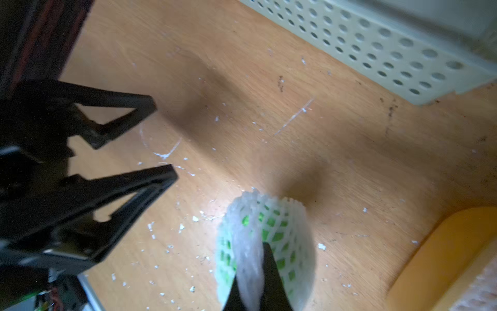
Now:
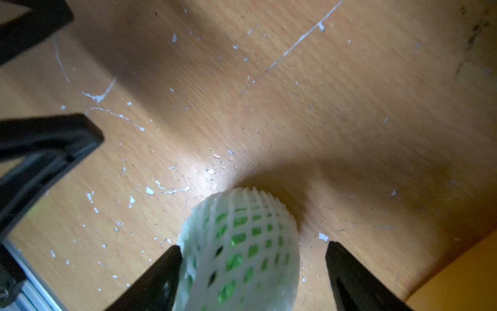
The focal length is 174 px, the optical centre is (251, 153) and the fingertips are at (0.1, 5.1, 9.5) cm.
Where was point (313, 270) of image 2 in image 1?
[318, 274]
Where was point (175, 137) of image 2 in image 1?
[215, 179]
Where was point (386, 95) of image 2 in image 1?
[348, 147]
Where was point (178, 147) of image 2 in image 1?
[217, 185]
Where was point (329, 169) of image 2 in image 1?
[320, 195]
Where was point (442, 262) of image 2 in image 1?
[407, 259]
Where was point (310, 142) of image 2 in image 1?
[305, 178]
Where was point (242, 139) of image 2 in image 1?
[260, 178]
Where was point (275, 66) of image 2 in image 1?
[278, 133]
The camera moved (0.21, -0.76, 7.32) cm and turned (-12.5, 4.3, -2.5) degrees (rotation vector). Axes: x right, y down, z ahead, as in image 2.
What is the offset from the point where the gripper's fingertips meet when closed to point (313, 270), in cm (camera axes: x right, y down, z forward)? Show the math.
Same point in image 1: (318, 274)
Lens distortion: small
Without the rotation = (318, 274) rotated by (12.5, -4.3, 2.5) degrees = (293, 225)
Shift in y = 225 − 270 = -45 px
Pixels from centre = 225 − 153 = 72 px
Depth = (focal length × move down − pixels from centre × move ahead) ÷ shift = (174 × (-0.76) − 72 × 7.32) ÷ (-45) = (-132.24 − 527.04) ÷ (-45) = -659.28 ÷ (-45) = 14.7 cm
Right of the camera ≈ 5.2 cm
Down from the camera ≈ 9.2 cm
From the fingertips = (right, down, depth) − fingertips = (5.2, 9.2, 14.7) − (0.1, 5.1, 9.5) = (5.1, 4.1, 5.2) cm
Between the fingers? no
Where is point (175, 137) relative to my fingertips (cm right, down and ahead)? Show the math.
Same point in image 1: (215, 179)
Lens distortion: small
Without the rotation = (215, 179) rotated by (12.5, -4.3, 2.5) degrees = (201, 139)
Shift in x = 201 − 175 = 26 px
Pixels from centre = 201 − 251 = -50 px
Depth = (focal length × move right − pixels from centre × move ahead) ÷ shift = (174 × 0.21 − (-50) × 7.32) ÷ 26 = (36.54 − (-366)) ÷ 26 = 402.54 ÷ 26 = 15.5 cm
Right of the camera = (x − centre x) × depth ÷ focal length = (175 − 251) × 15.5 ÷ 174 = -6.8 cm
Down from the camera = (y − centre y) × depth ÷ focal length = (137 − 153) × 15.5 ÷ 174 = -1.4 cm
From the fingertips = (right, down, depth) − fingertips = (-6.8, -1.4, 15.5) − (0.1, 5.1, 9.5) = (-6.9, -6.5, 6.0) cm
Between the fingers? no
